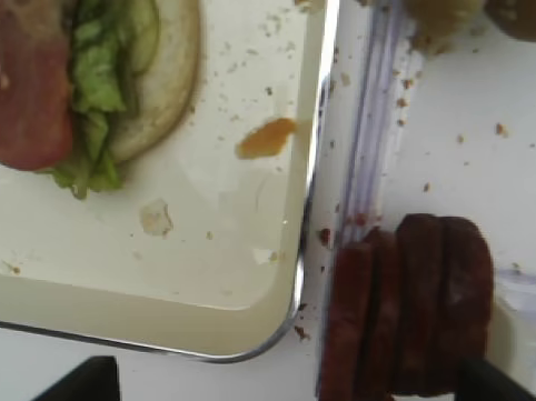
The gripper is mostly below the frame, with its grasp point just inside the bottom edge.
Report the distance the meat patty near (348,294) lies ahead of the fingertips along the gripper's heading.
0.030 m.
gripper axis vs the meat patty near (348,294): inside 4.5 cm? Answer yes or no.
Yes.
